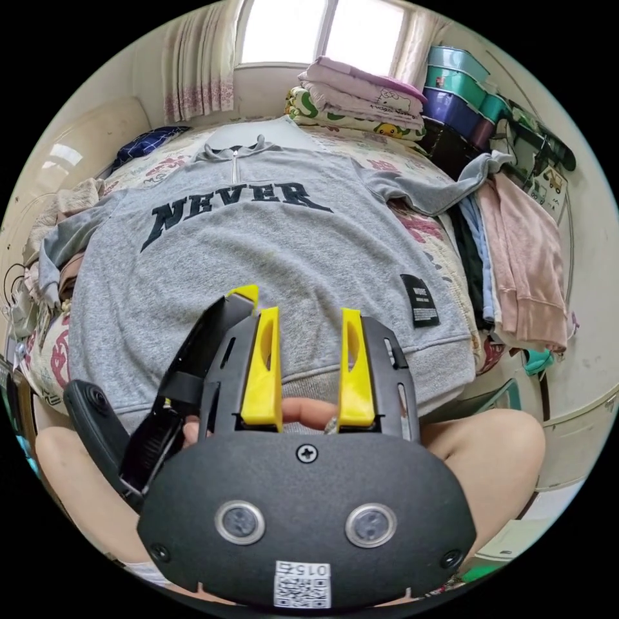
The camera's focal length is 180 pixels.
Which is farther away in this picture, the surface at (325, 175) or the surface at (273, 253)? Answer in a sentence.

Out of the surface at (325, 175) and the surface at (273, 253), the one further from the camera is the surface at (325, 175).

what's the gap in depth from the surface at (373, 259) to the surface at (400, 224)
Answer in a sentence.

The front-to-back separation from the surface at (373, 259) back to the surface at (400, 224) is 2.6 inches.

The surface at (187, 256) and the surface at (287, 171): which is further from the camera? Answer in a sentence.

Between the surface at (187, 256) and the surface at (287, 171), the object deeper in the scene is the surface at (287, 171).

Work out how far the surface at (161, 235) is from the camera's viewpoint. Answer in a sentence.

The camera sees the surface at (161, 235) at a depth of 10.6 inches.

